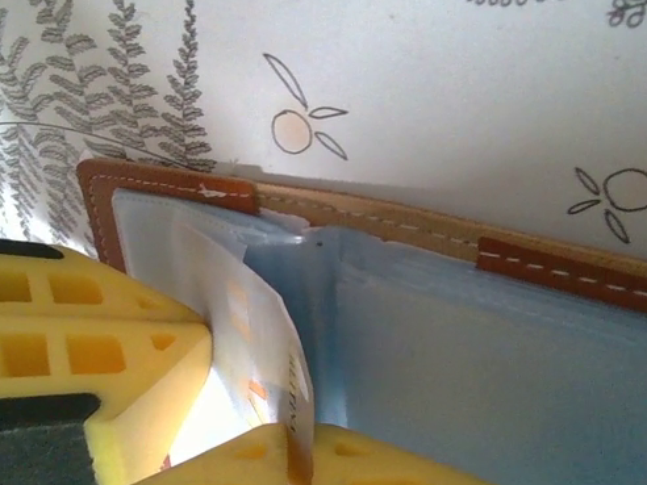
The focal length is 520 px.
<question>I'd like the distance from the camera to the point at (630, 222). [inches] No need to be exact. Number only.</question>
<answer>3</answer>
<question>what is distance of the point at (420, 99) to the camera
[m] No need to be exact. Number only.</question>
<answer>0.08</answer>
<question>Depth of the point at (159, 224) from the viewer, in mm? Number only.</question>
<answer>116</answer>
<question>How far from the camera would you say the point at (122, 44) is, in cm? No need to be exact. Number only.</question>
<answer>11</answer>
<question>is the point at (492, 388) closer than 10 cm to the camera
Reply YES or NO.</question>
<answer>YES.</answer>
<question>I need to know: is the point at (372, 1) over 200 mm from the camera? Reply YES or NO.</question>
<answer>NO.</answer>
